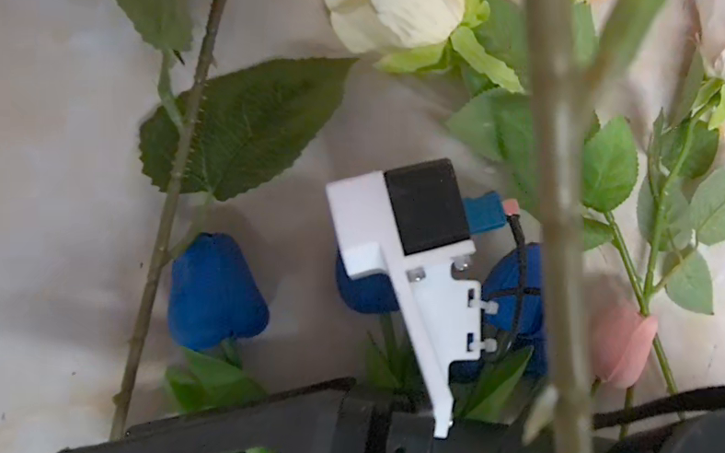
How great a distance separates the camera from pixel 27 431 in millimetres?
274

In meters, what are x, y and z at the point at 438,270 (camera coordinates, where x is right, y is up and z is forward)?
(0.028, -0.015, 0.226)

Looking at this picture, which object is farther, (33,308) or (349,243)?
(33,308)

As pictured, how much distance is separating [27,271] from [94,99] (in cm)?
6.5

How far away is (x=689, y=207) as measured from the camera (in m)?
0.342

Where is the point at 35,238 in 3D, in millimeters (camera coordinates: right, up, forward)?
(-111, -5, 281)

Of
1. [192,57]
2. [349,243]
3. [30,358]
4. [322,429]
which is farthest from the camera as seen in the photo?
[192,57]

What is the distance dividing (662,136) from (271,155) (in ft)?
0.761

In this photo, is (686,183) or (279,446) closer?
(279,446)

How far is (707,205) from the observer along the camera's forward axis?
34.2 centimetres

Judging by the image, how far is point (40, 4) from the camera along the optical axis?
0.290 metres

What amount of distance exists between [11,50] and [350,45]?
4.79 inches

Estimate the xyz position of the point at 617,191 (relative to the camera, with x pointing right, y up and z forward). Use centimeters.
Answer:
(13.4, 1.8, 31.0)

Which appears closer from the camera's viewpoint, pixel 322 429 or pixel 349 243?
pixel 322 429

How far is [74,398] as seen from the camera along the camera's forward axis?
278 millimetres

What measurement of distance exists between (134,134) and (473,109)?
0.447ft

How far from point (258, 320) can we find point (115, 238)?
0.059 metres

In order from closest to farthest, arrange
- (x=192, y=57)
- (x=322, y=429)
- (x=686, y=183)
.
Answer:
(x=322, y=429)
(x=192, y=57)
(x=686, y=183)

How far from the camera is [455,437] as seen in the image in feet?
0.681

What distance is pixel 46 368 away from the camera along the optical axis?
27.8 centimetres

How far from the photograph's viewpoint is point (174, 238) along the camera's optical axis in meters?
0.291

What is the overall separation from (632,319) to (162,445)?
222 millimetres

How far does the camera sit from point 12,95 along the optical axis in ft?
0.936
